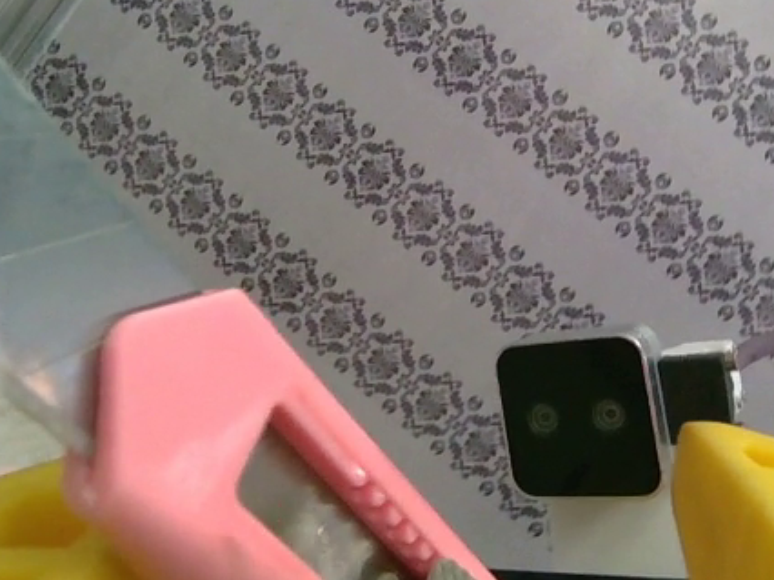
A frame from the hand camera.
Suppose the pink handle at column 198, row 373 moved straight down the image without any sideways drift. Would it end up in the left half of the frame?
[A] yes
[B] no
A
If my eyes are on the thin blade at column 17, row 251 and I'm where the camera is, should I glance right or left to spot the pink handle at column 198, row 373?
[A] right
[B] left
A
